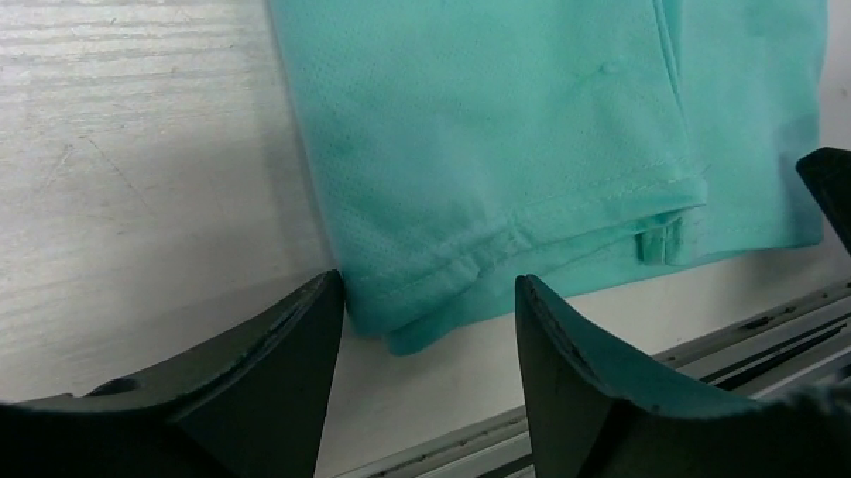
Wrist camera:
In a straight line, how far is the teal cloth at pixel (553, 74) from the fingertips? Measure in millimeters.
80 mm
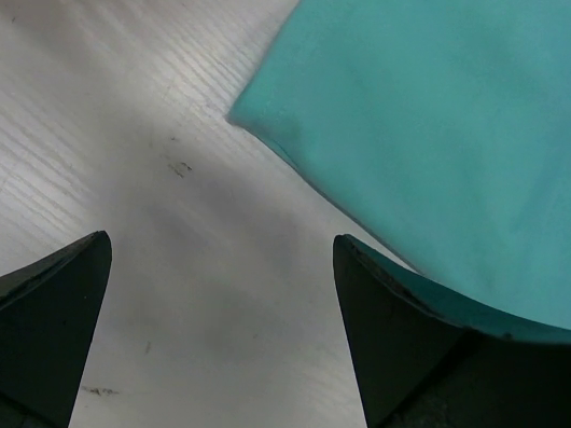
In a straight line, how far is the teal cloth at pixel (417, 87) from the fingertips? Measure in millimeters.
105 mm
